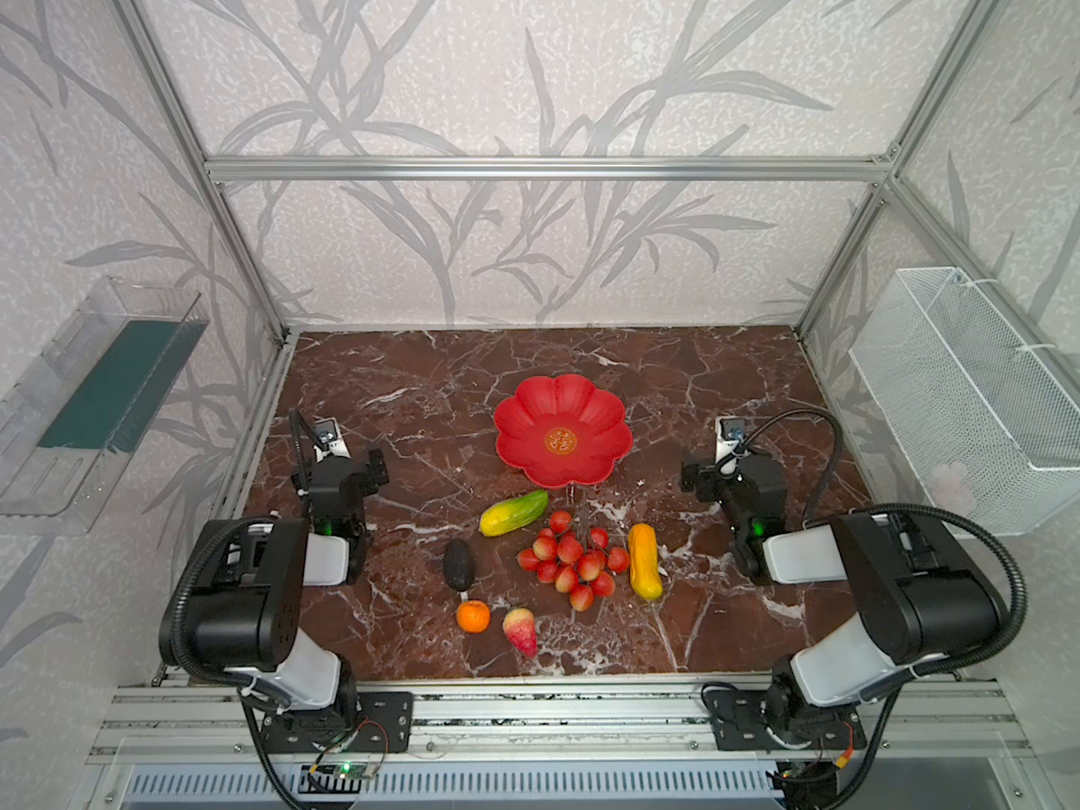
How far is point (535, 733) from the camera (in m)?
0.75
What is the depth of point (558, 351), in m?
1.20
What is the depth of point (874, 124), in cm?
92.8
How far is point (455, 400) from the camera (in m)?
1.12
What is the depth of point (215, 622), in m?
0.45
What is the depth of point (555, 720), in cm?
77.0
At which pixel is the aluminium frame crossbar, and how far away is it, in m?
(829, 168), 0.961 m
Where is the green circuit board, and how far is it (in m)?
(346, 770), 0.722 m
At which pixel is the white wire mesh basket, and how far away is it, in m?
(970, 452), 0.802 m
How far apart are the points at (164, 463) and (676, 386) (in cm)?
94.4
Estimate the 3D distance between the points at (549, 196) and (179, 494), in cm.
83.0
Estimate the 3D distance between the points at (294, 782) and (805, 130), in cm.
124.6
